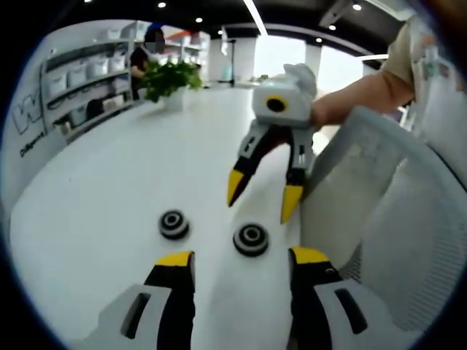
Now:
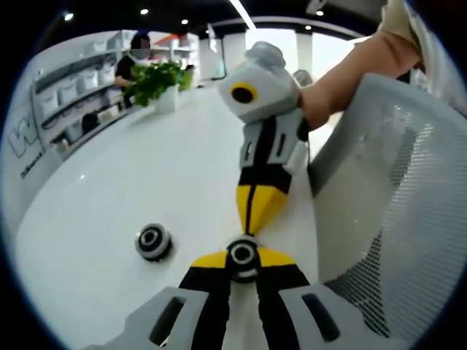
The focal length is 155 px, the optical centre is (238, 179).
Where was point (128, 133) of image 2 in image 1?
[138, 126]
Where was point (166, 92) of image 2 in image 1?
[176, 92]
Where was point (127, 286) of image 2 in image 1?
[144, 261]
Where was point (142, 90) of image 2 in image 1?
[154, 86]
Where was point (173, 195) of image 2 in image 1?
[187, 188]
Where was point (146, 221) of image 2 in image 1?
[163, 207]
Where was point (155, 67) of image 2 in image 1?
[169, 66]
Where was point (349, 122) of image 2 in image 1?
[337, 143]
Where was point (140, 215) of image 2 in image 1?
[157, 202]
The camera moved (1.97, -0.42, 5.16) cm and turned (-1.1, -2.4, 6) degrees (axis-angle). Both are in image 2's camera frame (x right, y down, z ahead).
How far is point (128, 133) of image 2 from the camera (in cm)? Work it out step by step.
In image 1: (138, 126)
Lens distortion: too large to triangulate
Depth by eye ≈ 50.7 cm
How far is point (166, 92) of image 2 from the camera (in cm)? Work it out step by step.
In image 1: (176, 92)
Lens distortion: too large to triangulate
Depth by eye ≈ 61.3 cm
